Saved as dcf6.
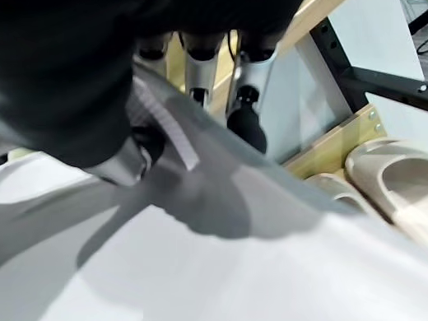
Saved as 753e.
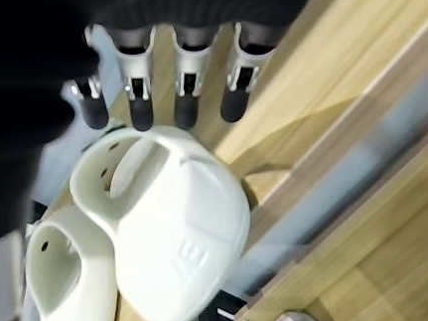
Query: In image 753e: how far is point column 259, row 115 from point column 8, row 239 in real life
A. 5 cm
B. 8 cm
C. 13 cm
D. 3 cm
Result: C. 13 cm
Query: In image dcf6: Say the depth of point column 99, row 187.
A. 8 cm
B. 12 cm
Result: B. 12 cm
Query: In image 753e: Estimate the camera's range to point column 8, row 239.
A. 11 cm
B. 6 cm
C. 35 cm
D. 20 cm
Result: B. 6 cm
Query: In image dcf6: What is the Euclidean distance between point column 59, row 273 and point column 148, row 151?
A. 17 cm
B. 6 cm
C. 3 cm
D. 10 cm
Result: B. 6 cm
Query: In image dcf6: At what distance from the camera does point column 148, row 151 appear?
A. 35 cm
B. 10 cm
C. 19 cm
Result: B. 10 cm
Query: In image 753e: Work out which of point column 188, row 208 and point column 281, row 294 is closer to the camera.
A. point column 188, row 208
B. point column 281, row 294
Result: A. point column 188, row 208
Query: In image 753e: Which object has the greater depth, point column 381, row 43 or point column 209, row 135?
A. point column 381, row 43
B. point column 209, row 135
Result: B. point column 209, row 135
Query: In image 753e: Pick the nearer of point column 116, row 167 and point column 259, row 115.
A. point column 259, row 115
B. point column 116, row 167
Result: A. point column 259, row 115
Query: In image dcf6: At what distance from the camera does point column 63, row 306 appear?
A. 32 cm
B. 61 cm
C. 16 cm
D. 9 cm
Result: D. 9 cm
